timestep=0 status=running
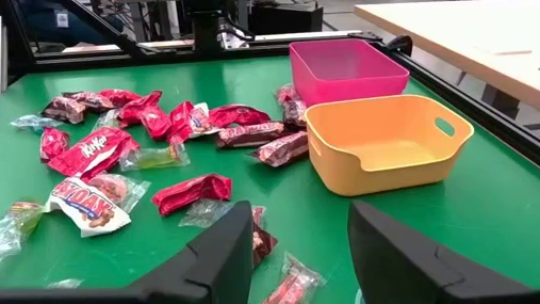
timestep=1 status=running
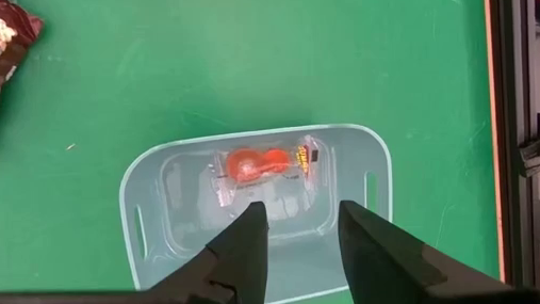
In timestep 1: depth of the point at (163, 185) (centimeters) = 23.1
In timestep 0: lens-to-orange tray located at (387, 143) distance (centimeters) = 41.7
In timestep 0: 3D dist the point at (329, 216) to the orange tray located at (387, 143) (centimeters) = 14.7
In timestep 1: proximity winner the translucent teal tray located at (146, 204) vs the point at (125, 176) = point at (125, 176)
